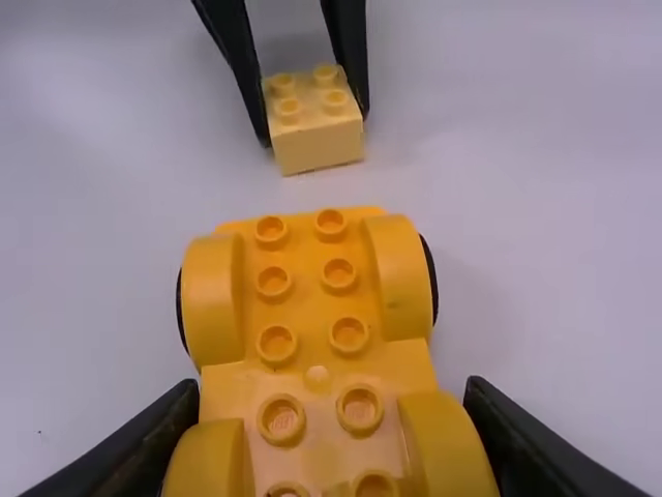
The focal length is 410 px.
Quick sanity check: is the block at x=313, y=114 closer than 7 inches to the end effector tips?
=> yes
